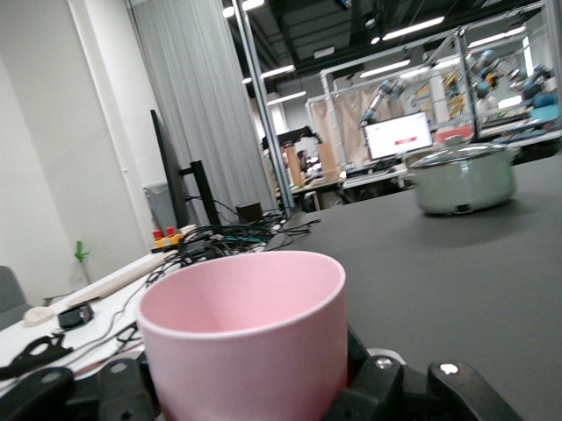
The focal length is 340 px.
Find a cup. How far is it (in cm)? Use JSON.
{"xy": [233, 350], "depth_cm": 8.7}
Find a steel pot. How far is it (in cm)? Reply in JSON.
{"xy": [463, 179], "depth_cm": 81.8}
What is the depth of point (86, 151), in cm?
236.4
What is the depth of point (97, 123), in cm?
231.6
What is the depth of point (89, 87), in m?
2.286
